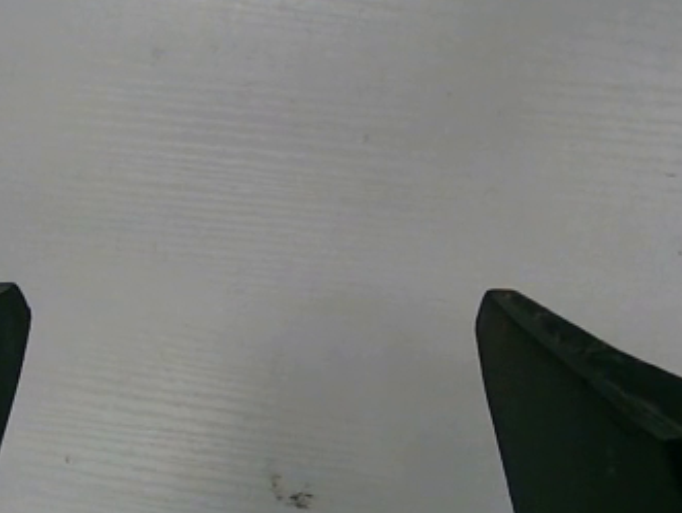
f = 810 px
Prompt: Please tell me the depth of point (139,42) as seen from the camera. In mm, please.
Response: That's 262 mm.

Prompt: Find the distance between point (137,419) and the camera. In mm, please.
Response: Approximately 284 mm.

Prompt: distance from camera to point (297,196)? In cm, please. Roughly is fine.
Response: Point (297,196) sits about 27 cm away.

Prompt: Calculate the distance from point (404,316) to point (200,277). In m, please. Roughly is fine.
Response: Looks like 0.07 m.

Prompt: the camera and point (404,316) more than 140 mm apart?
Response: yes

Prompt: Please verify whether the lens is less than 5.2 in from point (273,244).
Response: no

